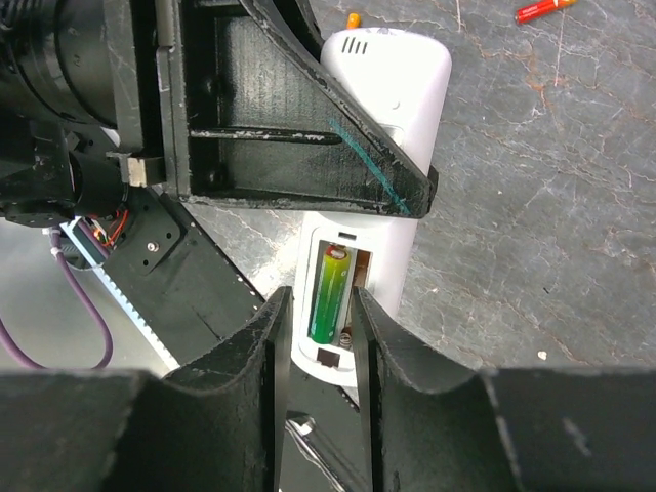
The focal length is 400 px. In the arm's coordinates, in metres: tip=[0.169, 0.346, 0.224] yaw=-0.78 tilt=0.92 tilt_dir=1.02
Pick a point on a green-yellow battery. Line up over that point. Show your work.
Green-yellow battery: at (335, 263)
Spot straight below the gripper: (326, 293)
Error right in the picture ≈ 0.004 m
Error up in the picture ≈ 0.011 m
Picture right, in the arm's axes = (cos(yaw), sin(yaw)) = (cos(-0.78), sin(-0.78)) = (0.711, -0.703)
Picture up, in the arm's axes = (-sin(yaw), cos(yaw)) = (0.703, 0.711)
Move = error right * picture right + error up * picture up = 0.004 * (0.711, -0.703) + 0.011 * (0.703, 0.711) = (0.011, 0.005) m
Goal = tip + move = (0.169, 0.346) + (0.011, 0.005) = (0.180, 0.351) m
Distance to move = sqrt(0.011^2 + 0.005^2) = 0.012 m
Lined up to begin with (within 0.02 m)? 0.012 < 0.02, so yes
